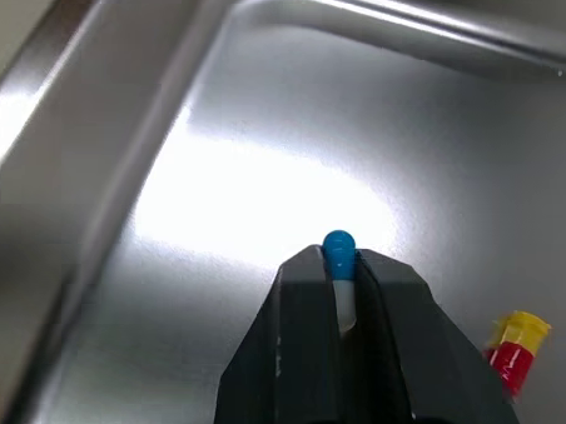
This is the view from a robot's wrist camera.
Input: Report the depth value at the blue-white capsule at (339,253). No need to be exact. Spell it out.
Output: ten centimetres
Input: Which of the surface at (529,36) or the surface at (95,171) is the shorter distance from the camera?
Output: the surface at (95,171)
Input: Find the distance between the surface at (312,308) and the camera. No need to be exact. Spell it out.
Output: seven centimetres
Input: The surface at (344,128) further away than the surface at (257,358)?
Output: yes
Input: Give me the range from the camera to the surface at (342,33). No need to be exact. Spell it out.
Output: fourteen centimetres
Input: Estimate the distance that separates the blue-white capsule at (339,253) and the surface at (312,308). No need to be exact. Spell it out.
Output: three centimetres
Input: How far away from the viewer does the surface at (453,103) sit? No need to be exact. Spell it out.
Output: thirteen centimetres
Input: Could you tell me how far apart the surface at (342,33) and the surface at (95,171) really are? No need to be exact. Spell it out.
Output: eight centimetres
